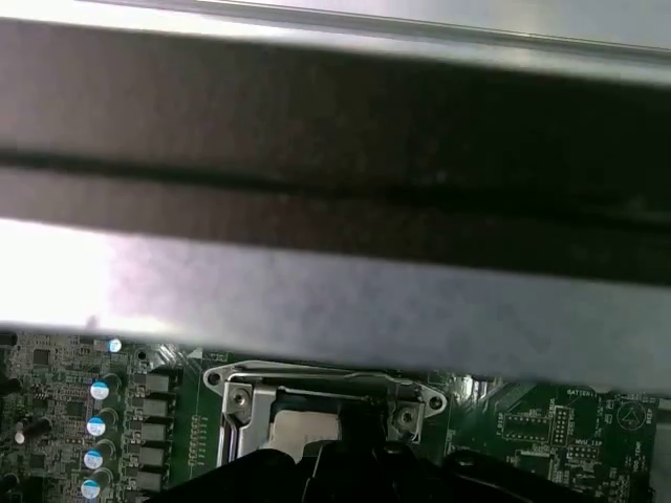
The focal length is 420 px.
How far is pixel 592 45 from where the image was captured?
203 millimetres

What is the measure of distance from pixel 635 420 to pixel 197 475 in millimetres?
193

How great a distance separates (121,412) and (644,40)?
302 mm

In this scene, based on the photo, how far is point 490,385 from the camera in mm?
179

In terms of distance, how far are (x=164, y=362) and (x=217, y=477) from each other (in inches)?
3.72

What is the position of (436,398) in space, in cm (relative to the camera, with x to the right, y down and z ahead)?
(4.4, 6.1, 17.9)

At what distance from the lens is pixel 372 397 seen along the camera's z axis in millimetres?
177

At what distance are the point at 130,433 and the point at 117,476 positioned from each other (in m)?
0.020

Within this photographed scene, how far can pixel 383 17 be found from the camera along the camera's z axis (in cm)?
20.2

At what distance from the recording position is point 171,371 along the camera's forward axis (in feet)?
0.582

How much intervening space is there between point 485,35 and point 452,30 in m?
0.017

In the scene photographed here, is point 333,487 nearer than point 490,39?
Yes

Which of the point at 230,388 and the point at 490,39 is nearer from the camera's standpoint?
the point at 230,388

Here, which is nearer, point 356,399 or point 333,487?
point 333,487

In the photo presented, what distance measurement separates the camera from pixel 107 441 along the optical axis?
0.587 ft

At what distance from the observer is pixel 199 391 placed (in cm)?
17.9

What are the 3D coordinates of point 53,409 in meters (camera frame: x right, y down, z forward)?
(-0.122, 0.066, 0.179)

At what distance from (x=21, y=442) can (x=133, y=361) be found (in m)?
0.053

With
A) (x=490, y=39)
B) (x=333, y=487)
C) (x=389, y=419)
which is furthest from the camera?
(x=490, y=39)

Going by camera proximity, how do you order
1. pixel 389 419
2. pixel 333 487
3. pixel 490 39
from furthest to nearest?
1. pixel 490 39
2. pixel 389 419
3. pixel 333 487

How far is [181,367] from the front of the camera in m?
0.179

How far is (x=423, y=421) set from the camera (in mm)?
179

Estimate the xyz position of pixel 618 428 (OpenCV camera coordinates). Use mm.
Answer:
(124, 75, 180)
